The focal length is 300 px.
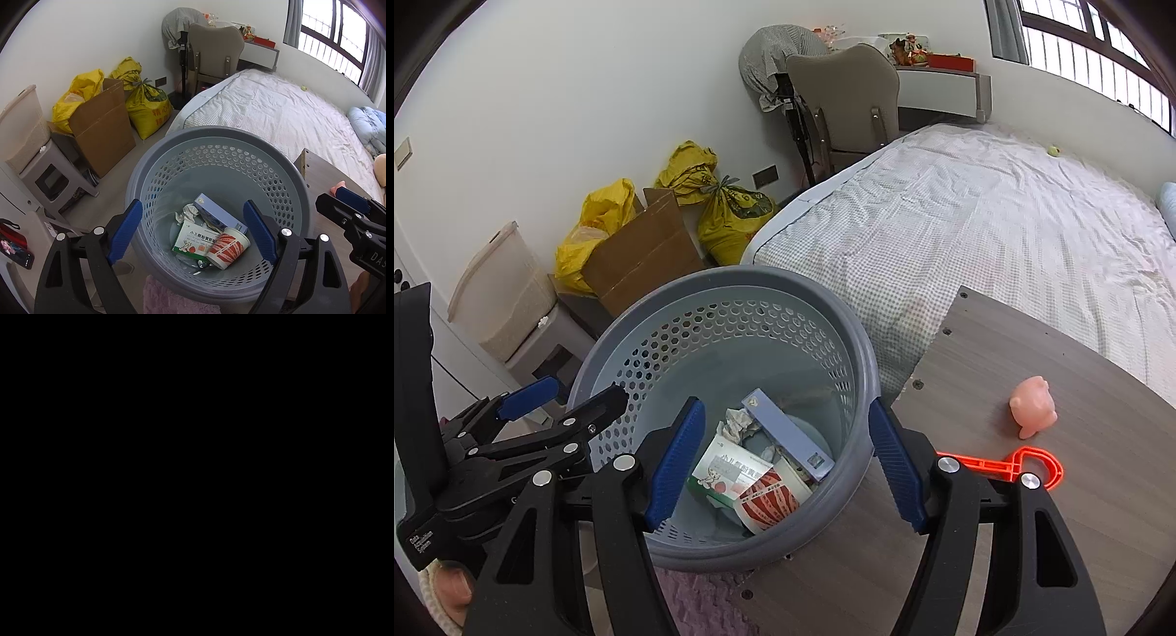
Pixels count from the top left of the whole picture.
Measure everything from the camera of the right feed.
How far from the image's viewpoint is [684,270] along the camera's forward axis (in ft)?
3.426

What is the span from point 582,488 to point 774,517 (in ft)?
0.864

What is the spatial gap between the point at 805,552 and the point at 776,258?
43.5 centimetres

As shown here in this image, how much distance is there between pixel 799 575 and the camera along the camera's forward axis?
136mm

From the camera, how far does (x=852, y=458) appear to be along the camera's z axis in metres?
0.155

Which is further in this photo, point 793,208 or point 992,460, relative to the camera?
point 793,208

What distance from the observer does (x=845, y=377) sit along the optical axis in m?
0.240

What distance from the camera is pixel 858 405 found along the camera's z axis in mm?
175

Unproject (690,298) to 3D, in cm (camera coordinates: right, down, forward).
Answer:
(-10.1, -3.7, 30.4)

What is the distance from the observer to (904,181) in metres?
0.584

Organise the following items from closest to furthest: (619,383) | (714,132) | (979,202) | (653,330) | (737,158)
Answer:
(619,383)
(653,330)
(979,202)
(714,132)
(737,158)

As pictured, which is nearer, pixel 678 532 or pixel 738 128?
pixel 678 532

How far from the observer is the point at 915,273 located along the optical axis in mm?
399

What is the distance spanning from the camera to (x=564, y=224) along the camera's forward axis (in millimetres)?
852

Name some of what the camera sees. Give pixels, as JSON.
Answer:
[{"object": "table", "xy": [1079, 489]}]

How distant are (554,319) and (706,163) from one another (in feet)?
2.773

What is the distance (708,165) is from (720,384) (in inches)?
42.10

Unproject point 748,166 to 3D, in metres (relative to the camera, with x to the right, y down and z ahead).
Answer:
(-0.194, -0.854, 1.358)
